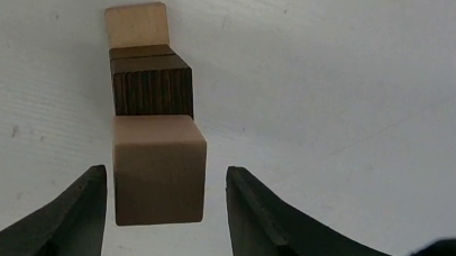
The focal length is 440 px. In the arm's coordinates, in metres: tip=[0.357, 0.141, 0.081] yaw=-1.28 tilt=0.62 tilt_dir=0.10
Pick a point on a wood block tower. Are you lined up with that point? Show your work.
Wood block tower: at (152, 87)
Where the gripper would land if lowered straight down: (169, 165)
Error right in the picture ≈ -0.004 m
Error up in the picture ≈ 0.023 m
Picture right, in the arm's axes = (cos(yaw), sin(yaw)) = (cos(-1.28), sin(-1.28)) = (0.287, -0.958)
Picture up, in the arm's axes = (-sin(yaw), cos(yaw)) = (0.958, 0.287)
Move = error right × picture right + error up × picture up = -0.004 × (0.287, -0.958) + 0.023 × (0.958, 0.287) = (0.021, 0.010) m
Goal = tip + move = (0.357, 0.141) + (0.021, 0.010) = (0.378, 0.151) m
Length of the move = √(0.021² + 0.010²) = 0.023 m
Lined up (within 0.02 m)? 0.023 ≥ 0.02, so no
